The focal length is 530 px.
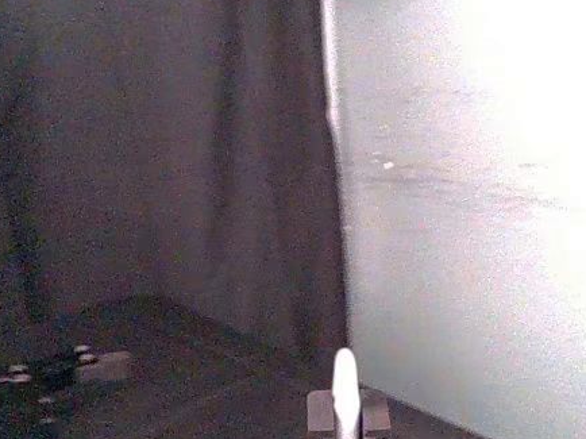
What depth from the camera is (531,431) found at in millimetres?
753

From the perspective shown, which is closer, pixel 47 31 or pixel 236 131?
pixel 47 31

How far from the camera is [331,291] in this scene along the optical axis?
899 millimetres

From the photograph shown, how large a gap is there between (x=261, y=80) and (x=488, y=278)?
45.4 centimetres

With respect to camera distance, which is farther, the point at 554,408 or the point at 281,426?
the point at 554,408

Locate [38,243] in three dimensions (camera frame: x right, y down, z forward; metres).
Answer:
(-0.356, 0.034, 0.753)

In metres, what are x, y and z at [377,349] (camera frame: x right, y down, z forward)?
(0.147, 0.226, 0.928)

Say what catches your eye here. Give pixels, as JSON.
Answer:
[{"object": "spoon", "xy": [344, 424]}]

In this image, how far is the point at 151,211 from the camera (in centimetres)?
82.7

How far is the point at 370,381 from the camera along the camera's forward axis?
955 millimetres

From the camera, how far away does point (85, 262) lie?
0.797 m

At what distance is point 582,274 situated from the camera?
0.656 meters

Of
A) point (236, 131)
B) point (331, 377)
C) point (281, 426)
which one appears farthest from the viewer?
point (236, 131)

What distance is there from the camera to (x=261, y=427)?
49.7 centimetres

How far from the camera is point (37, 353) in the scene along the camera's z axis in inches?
27.23

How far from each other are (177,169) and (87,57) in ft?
0.664

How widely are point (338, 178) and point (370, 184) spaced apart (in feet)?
0.179

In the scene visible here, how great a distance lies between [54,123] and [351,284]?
0.535 meters
